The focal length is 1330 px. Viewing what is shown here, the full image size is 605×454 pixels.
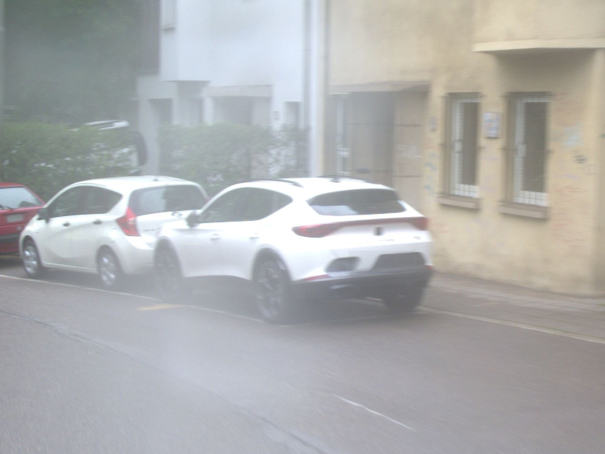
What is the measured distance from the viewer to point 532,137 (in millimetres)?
16358

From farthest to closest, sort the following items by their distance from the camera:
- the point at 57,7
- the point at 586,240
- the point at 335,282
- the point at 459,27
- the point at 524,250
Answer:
the point at 57,7 > the point at 459,27 > the point at 524,250 > the point at 586,240 > the point at 335,282

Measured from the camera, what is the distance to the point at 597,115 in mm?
14725

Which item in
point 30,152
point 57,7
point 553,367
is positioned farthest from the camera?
point 57,7

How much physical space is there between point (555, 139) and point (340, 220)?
20.9 feet

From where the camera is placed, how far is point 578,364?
429 inches

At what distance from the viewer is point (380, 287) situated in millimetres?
13620

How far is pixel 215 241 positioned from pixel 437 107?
15.1ft

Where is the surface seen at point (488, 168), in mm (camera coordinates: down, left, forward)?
(-739, -2370, 16936)

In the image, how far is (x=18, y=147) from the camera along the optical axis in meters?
26.3

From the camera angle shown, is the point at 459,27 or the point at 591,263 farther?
the point at 459,27

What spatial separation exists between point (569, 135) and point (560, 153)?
25 centimetres

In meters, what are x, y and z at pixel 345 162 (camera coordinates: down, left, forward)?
(-1.05, -0.70, 21.80)

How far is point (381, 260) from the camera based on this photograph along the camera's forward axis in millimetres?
13655

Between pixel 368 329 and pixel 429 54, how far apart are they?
6333mm

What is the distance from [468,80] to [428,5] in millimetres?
1621

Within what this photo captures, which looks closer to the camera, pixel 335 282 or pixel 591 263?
pixel 335 282

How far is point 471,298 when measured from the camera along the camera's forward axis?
15.4 metres

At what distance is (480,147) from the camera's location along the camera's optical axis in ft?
59.1

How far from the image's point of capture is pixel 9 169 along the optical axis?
1048 inches

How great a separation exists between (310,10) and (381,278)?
9.91m

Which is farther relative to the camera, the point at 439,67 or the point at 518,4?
the point at 439,67

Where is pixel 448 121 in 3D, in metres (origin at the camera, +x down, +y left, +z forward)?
(-1.43, -1.99, 18.11)
